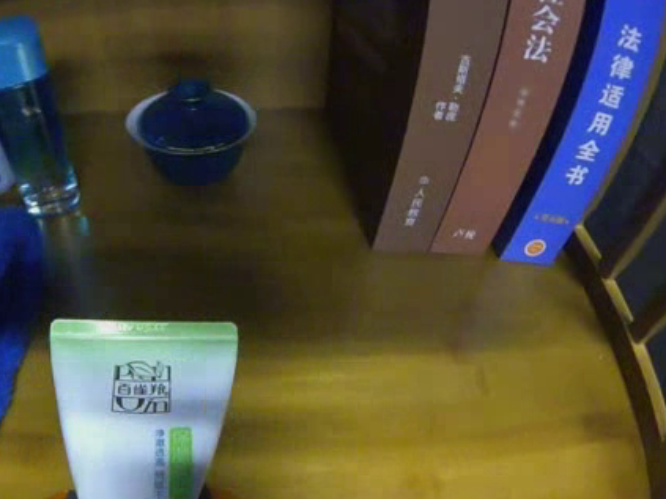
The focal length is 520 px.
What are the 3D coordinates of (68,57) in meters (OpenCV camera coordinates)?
(-0.174, -0.164, 0.310)

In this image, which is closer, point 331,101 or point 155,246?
point 155,246

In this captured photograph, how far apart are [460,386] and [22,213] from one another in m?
0.228

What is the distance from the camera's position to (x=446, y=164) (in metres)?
0.244

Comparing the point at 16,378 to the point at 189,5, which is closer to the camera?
the point at 16,378

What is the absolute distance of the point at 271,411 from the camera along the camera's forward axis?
209 mm

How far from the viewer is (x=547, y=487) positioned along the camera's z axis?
200mm

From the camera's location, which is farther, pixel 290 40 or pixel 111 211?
pixel 290 40

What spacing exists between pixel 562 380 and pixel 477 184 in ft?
0.393

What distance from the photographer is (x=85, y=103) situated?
34.5cm

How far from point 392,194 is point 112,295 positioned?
152 mm

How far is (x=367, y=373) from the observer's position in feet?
0.757

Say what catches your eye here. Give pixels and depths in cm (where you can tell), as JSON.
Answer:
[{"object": "countertop", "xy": [414, 400], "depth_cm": 22.4}, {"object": "tube", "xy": [139, 447]}]

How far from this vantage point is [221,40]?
32.7 cm

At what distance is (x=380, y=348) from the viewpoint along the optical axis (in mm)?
242

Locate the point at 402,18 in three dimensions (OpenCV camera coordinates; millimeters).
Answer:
(40, -114, 206)

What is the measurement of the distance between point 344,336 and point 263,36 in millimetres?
236

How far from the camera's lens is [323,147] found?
0.356 meters
